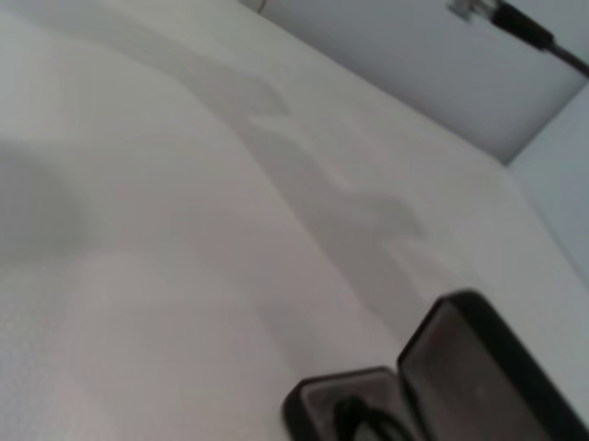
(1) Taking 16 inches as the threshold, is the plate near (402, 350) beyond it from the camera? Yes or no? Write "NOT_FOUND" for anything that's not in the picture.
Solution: NOT_FOUND
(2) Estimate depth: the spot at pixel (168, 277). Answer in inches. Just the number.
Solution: 10.3
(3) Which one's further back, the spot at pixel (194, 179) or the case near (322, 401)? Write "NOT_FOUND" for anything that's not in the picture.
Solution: spot at pixel (194, 179)
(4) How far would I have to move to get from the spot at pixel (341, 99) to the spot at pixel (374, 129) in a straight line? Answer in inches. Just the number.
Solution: 1.8
